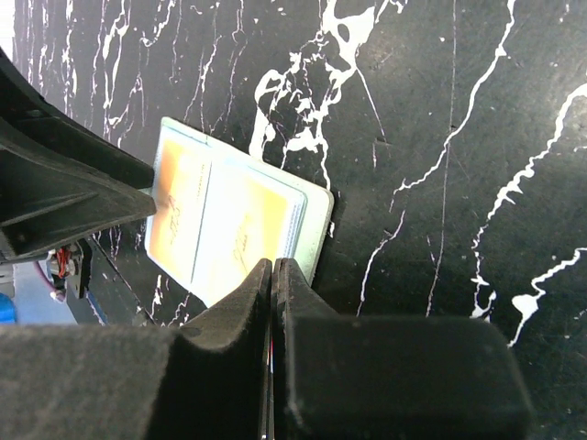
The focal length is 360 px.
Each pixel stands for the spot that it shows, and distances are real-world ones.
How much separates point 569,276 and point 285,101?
0.14m

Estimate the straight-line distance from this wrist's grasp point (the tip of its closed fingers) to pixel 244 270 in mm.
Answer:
50

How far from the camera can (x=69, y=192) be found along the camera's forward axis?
202 millimetres

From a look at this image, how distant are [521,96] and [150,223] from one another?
0.767 ft

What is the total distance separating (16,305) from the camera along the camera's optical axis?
2.286 feet

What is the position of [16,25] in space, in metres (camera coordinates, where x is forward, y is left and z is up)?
(0.512, 0.398, 0.284)

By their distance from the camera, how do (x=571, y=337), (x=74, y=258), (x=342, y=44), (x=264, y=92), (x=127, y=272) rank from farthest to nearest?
(x=74, y=258), (x=127, y=272), (x=264, y=92), (x=342, y=44), (x=571, y=337)

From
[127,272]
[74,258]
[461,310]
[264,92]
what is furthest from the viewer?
[74,258]

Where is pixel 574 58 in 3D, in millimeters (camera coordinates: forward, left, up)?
(103, -81, 48)

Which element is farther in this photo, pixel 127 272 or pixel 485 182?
pixel 127 272

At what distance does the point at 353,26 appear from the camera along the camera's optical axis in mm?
150

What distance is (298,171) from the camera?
0.18m

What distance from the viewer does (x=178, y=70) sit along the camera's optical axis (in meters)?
0.24

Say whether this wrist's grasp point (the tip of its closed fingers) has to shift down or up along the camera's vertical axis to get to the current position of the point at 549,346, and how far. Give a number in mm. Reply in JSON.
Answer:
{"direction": "down", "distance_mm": 22}

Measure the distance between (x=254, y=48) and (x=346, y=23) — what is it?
0.191 feet

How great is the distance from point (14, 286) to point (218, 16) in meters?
0.73

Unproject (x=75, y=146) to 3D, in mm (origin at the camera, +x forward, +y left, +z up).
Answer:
(228, 140, 49)

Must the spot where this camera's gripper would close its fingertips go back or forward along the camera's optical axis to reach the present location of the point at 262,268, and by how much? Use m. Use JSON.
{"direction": "back", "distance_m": 0.022}

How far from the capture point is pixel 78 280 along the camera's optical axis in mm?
407

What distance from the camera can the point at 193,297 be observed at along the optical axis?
9.93 inches

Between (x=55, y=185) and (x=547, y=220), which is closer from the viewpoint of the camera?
(x=547, y=220)

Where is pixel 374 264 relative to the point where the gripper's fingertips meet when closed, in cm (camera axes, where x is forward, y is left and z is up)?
(0.4, -4.2, -0.1)

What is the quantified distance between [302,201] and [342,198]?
0.061 ft

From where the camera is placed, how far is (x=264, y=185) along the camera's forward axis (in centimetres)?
18.1

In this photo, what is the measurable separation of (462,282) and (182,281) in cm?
17.4

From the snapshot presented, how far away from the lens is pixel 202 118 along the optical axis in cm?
22.7

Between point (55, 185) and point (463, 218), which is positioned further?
point (55, 185)
